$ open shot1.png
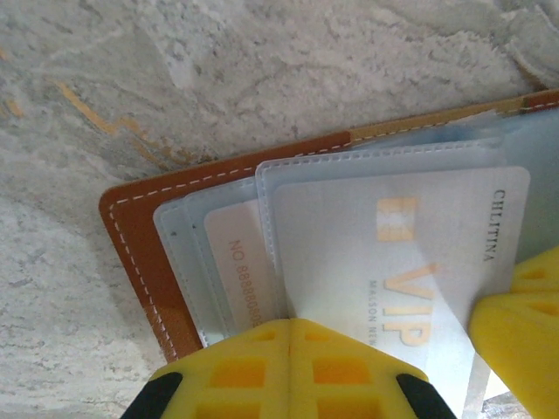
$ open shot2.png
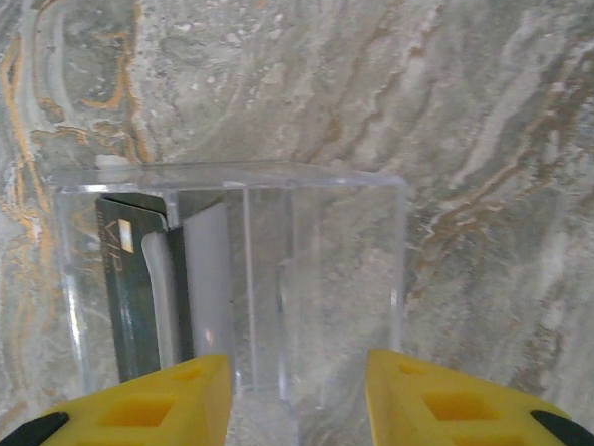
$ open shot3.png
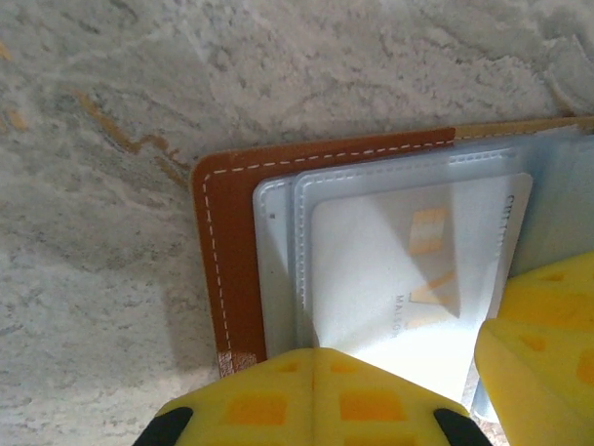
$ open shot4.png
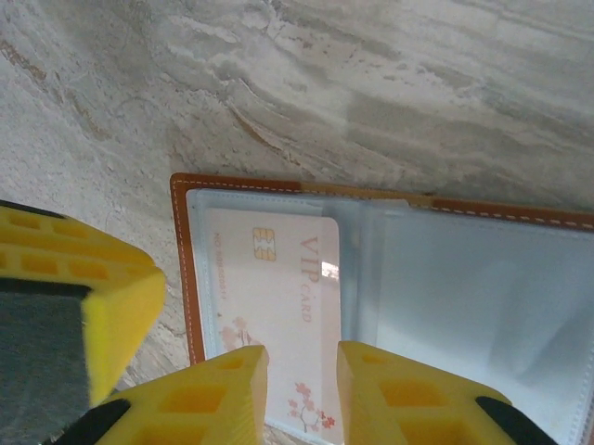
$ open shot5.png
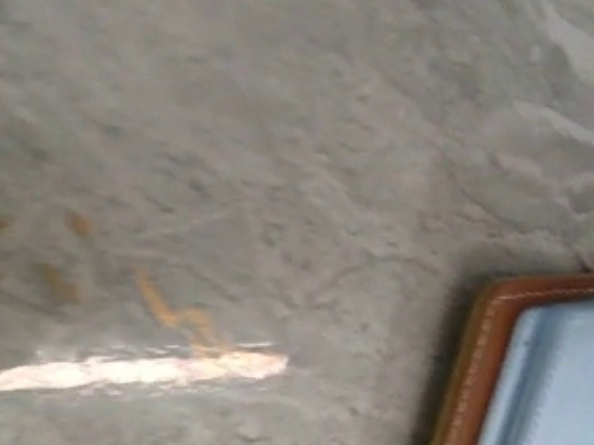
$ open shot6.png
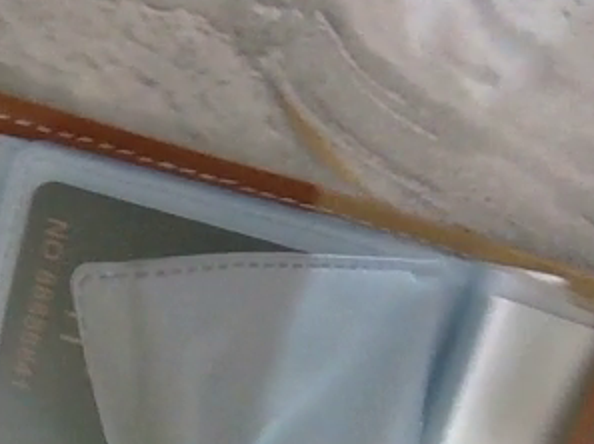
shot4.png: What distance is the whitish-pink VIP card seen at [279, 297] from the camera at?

13.2 cm.

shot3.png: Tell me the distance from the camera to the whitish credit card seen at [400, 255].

It's roughly 8.6 cm from the lens.

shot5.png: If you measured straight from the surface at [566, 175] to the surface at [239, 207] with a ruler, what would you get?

About 7.4 cm, straight-line.

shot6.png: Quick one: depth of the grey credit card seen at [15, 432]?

11.5 cm, roughly.

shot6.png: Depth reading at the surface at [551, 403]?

It's 12.1 cm away.

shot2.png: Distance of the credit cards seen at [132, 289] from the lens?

13.7 cm, roughly.

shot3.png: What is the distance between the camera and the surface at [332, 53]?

Around 7.2 cm.

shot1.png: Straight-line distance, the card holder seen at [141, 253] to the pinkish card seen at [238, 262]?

2.2 cm

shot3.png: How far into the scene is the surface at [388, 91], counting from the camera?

About 7.9 cm from the camera.

